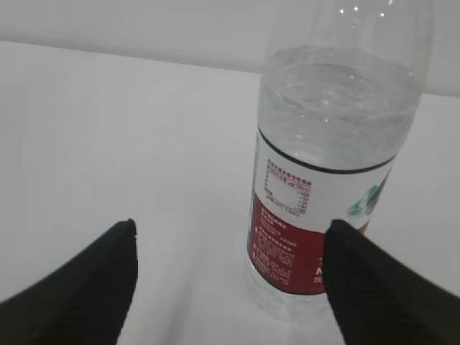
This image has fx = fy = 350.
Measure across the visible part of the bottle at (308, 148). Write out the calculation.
Actual size: about 5.6 cm
Edges: (257, 137), (391, 167)
Apparent size = sqrt((391 - 257)^2 + (167 - 137)^2) = 137 px
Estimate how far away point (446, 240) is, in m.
0.265
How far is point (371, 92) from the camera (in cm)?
12.6
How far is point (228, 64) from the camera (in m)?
0.482
